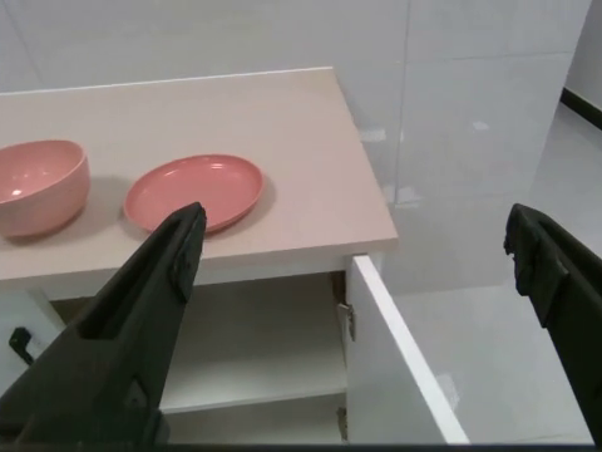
- Compute the depth of the spot at (534,151) in camera coordinates. Report lengths in cm. Round it.
- 106 cm
- How far away does the spot at (84,222) sit from the point where this was shot (cm)? Round it.
- 50 cm
- Measure the straight-line distance from the plate seen at (193,190) to the spot at (489,196). Report lengths in cm. Round it.
- 94 cm
- How far does the plate seen at (193,190) lie from the point of view of this shot (cm)? Round it.
- 53 cm
- Guess how far the spot at (374,132) is from the lens. Report lengths in cm. Round it.
- 101 cm
- the depth at the spot at (568,136) (cm)? Round it.
- 185 cm
- What distance is the spot at (489,196) from the camera at (cm)? Round it.
- 117 cm
